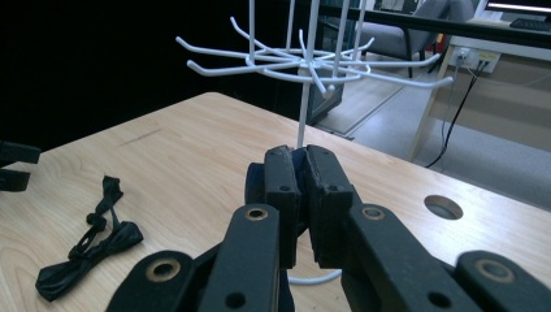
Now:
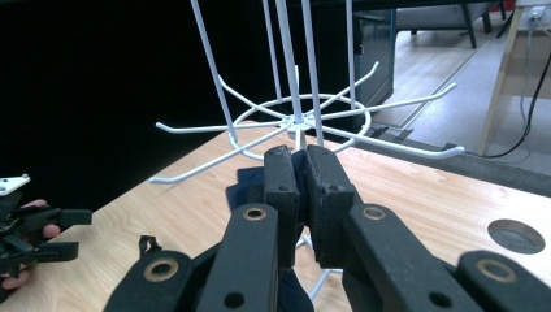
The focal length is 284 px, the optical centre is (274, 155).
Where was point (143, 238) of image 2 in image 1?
[107, 178]
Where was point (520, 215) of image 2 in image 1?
[448, 193]
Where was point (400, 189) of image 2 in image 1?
[357, 165]
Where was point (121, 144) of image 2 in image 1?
[60, 99]
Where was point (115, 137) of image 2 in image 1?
[53, 89]
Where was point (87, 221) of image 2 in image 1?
[34, 160]
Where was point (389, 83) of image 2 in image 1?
[339, 93]
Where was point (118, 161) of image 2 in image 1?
[54, 118]
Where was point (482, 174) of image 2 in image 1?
hidden
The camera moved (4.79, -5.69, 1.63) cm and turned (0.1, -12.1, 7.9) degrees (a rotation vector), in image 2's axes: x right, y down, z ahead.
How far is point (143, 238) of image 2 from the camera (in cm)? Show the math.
In image 1: (107, 178)
Lens distortion: small
Corrected for the turn = (107, 178) rotated by (-0.1, 12.1, -7.9) degrees = (184, 193)
Shift in y = 193 - 238 = -45 px
Pixels from centre = 193 - 155 = 38 px
Depth = (focal length × move down - pixels from centre × move ahead) / shift = (284 × (-5.69) - 38 × 1.63) / (-45) = (-1615.96 - 61.94) / (-45) = -1677.9 / (-45) = 37.3 cm
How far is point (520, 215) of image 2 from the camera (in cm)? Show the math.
In image 1: (448, 193)
Lens distortion: small
Corrected for the turn = (448, 193) rotated by (-0.1, 12.1, -7.9) degrees = (549, 167)
Shift in y = 167 - 215 = -48 px
Pixels from centre = 167 - 155 = 12 px
Depth = (focal length × move down - pixels from centre × move ahead) / shift = (284 × (-5.69) - 12 × 1.63) / (-48) = (-1615.96 - 19.56) / (-48) = -1635.52 / (-48) = 34.1 cm
